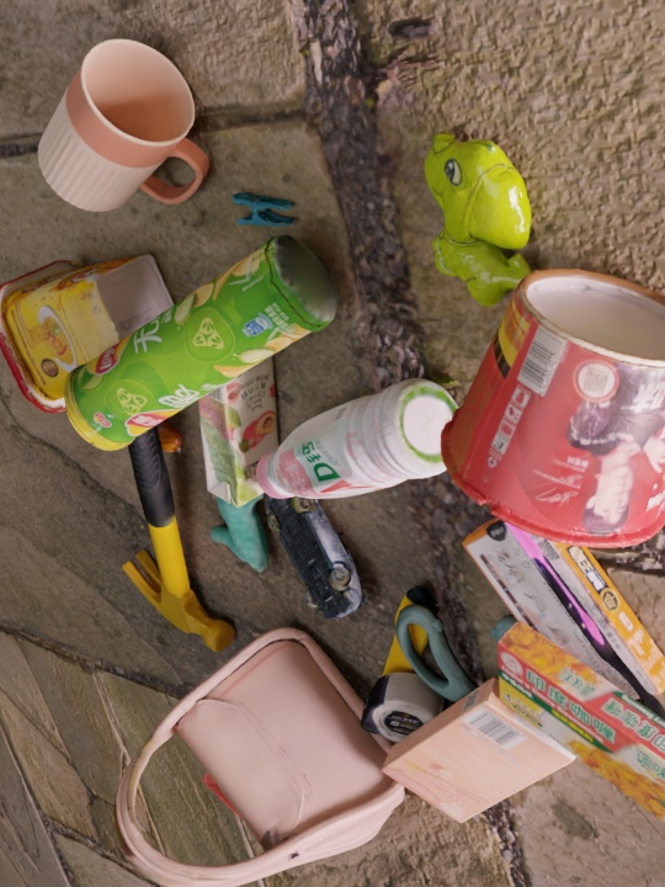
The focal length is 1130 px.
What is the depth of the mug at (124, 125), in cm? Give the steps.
Edges: (112, 39), (112, 210)
Actual size across the view ~ 12.6 cm
Apparent size = 210 - 39 = 171 px
Depth = focal length * actual size / apparent size = 1130 * 12.6 / 171 = 83.3 cm
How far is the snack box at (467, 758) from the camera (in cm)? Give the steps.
Edges: (383, 770), (575, 757)
Actual size across the view ~ 15.1 cm
Apparent size = sqrt((575 - 383)**2 + (770 - 757)**2) = 192 px
Depth = focal length * actual size / apparent size = 1130 * 15.1 / 192 = 88.9 cm
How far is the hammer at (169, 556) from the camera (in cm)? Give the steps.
Edges: (136, 437), (216, 651)
Actual size across the view ~ 21.1 cm
Apparent size = sqrt((216 - 136)**2 + (651 - 437)**2) = 228 px
Depth = focal length * actual size / apparent size = 1130 * 21.1 / 228 = 104.6 cm
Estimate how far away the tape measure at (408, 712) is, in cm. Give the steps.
Edges: (419, 676), (369, 732)
Actual size across the view ~ 6.1 cm
Apparent size = sqrt((419 - 369)**2 + (732 - 676)**2) = 75 px
Depth = focal length * actual size / apparent size = 1130 * 6.1 / 75 = 91.9 cm
